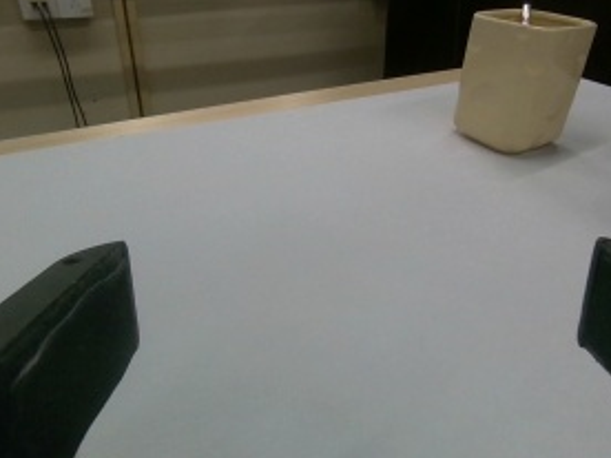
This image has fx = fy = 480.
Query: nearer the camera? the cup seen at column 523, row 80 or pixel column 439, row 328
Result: pixel column 439, row 328
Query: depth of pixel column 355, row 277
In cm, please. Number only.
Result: 27.8
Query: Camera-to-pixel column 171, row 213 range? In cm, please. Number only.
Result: 33.1
